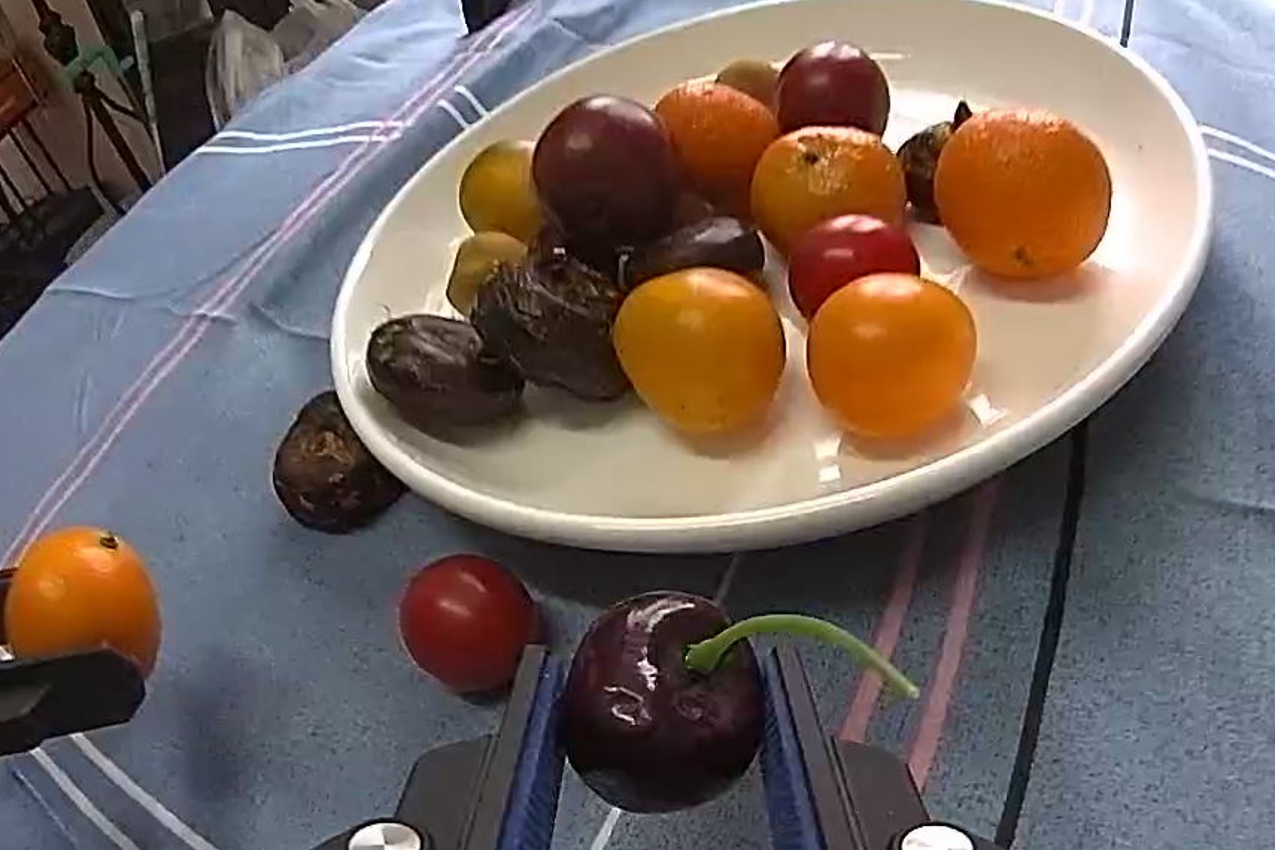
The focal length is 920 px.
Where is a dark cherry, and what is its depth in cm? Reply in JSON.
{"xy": [658, 701], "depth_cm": 11.2}
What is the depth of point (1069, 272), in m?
0.221
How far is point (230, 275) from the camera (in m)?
0.387
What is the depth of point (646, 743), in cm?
11.2
